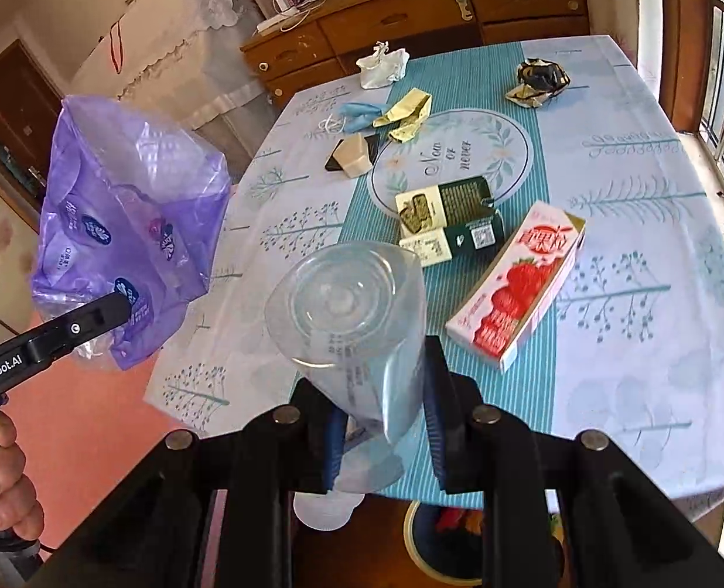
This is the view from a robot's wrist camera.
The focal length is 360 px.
The point at x=290, y=447 or the point at x=458, y=265, farther from camera?
Answer:
The point at x=458, y=265
Calculate the distance from the point at x=472, y=89 to the point at x=390, y=174.
Answer:
Around 0.197 metres
So how far away from us is the point at x=390, y=174 in this picture?
Answer:
Around 0.425 metres
depth of the point at x=600, y=427
Answer:
Around 0.206 metres
Depth reading at the point at x=351, y=273?
Answer:
Around 0.098 metres
Does the point at x=472, y=89 appear deeper in the image than the point at x=315, y=115?
Answer:
No
